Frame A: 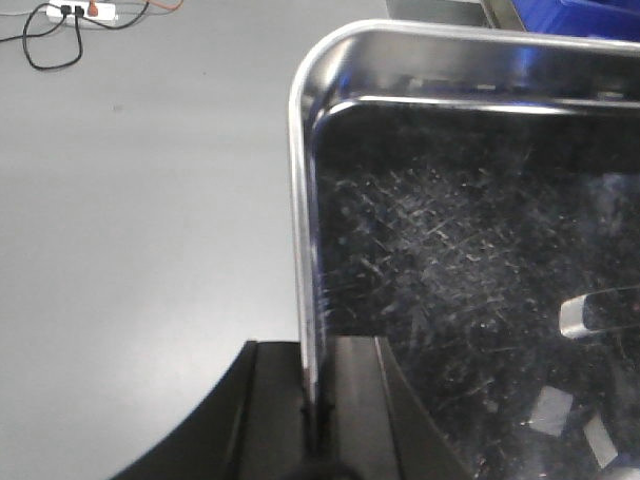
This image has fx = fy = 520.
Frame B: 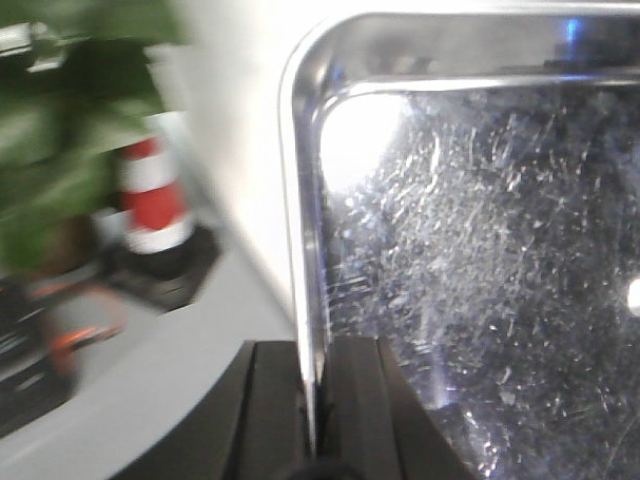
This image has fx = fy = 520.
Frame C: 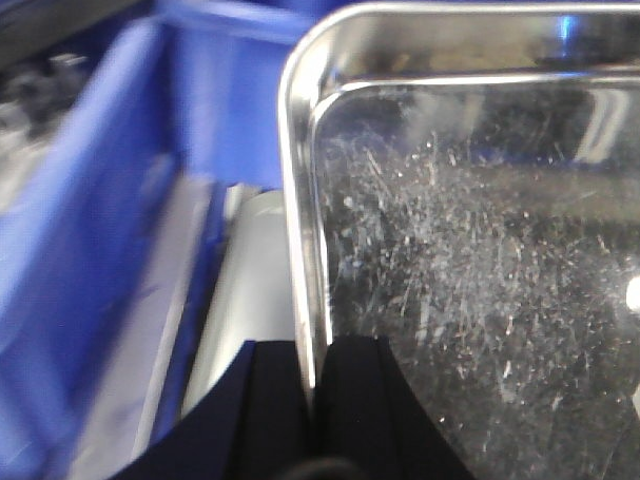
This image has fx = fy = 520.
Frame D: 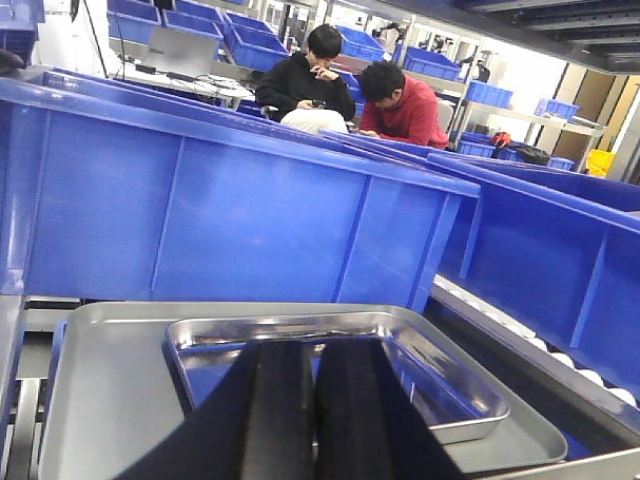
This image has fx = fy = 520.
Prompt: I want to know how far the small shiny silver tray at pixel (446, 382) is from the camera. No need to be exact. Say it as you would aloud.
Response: fifty centimetres

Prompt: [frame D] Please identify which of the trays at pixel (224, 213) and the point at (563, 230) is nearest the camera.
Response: the trays at pixel (224, 213)

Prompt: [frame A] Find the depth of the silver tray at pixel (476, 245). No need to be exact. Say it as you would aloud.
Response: twenty centimetres

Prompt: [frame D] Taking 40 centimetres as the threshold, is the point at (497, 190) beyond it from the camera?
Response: yes

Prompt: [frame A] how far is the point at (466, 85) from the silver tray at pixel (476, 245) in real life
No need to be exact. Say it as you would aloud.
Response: seven centimetres

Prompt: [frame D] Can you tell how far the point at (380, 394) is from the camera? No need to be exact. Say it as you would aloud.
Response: nine centimetres

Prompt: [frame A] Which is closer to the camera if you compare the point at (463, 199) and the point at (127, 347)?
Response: the point at (463, 199)

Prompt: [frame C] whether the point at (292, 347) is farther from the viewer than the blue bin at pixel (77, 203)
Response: no

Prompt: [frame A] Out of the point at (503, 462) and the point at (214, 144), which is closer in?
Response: the point at (503, 462)

